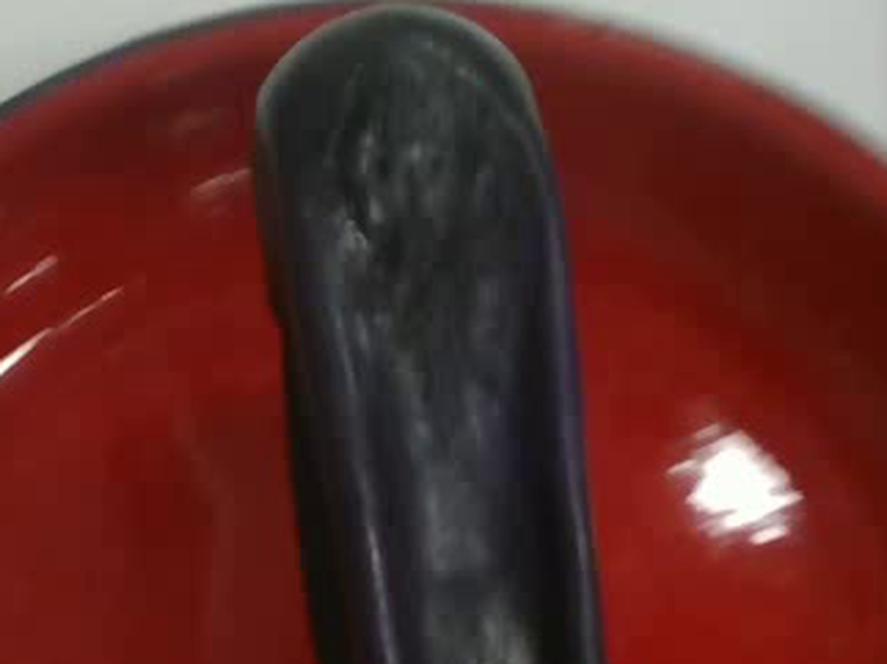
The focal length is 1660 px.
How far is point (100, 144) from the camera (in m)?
0.295
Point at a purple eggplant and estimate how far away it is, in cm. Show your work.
Position in the image: (406, 177)
Edges: (307, 588), (591, 551)
Size in pixels = √((591 − 307)² + (588 − 551)²) = 286 px
Physical size ≈ 3.0 cm
Distance from the camera = focal length × physical size / size in pixels = 1660 × 3.0 / 286 = 17.4 cm
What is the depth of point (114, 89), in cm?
28.9
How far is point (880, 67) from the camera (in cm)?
30.7
